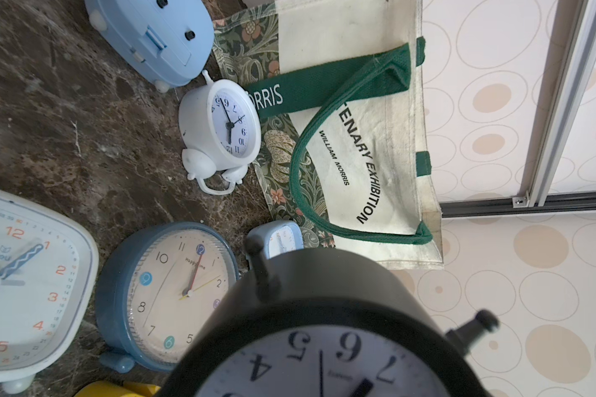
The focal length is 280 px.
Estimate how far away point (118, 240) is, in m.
0.24
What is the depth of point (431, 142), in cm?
61.5
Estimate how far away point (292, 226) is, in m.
0.42
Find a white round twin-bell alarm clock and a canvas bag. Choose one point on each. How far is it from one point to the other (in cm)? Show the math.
White round twin-bell alarm clock: at (219, 123), depth ≈ 30.9 cm
Canvas bag: at (323, 52), depth ≈ 28.6 cm
Difference in the image plane ≈ 12.8 cm
Depth difference = 30.9 − 28.6 = 2.3 cm
Total distance = √(difference in the image plane² + depth difference²) = √(12.8² + 2.3²) = 13.0 cm
